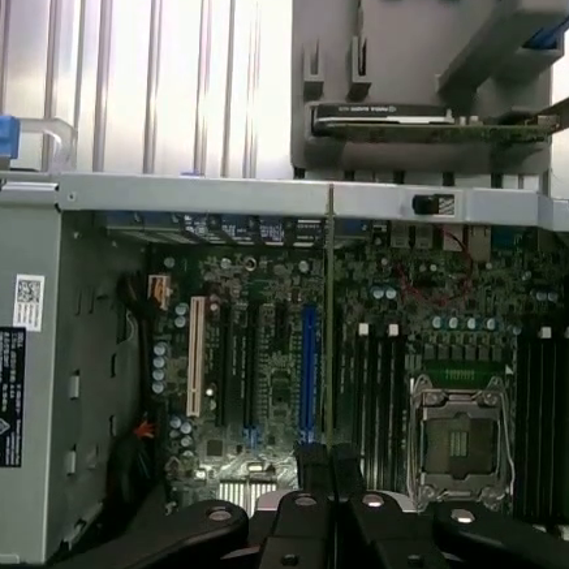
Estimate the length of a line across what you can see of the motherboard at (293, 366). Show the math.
Physical span ≈ 27.5 cm
Endpoints: (151, 368), (518, 364)
Span in the image = √((518 − 151)² + (368 − 364)²) = 367 px
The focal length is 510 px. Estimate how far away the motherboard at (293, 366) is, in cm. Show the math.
Distance = focal length × physical span / span in the image = 510 × 27.5 / 367 = 38.2 cm
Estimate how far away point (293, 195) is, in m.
0.24
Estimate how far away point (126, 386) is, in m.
0.35
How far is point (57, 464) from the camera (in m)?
0.24
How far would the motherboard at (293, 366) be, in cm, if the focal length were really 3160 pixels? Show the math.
Distance = focal length × physical span / span in the image = 3160 × 27.5 / 367 = 236.8 cm
